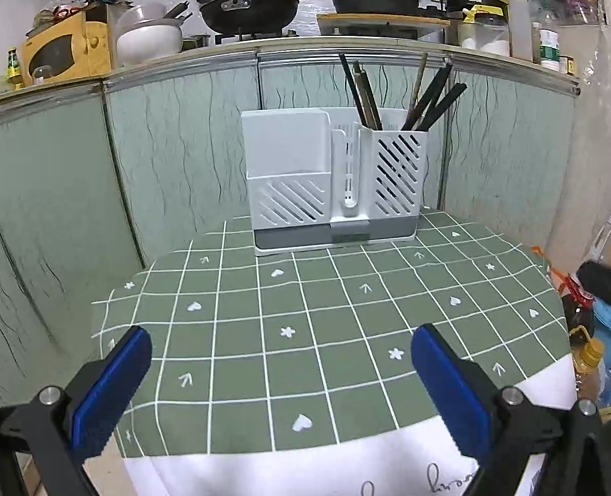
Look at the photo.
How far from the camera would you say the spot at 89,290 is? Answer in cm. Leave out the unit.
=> 68.9
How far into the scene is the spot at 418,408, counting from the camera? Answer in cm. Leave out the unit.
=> 22.5
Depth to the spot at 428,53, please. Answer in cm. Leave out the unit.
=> 58.9
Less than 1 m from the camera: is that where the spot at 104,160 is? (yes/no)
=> Yes
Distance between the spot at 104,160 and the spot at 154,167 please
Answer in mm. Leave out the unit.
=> 153
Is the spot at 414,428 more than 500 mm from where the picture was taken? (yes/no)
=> No
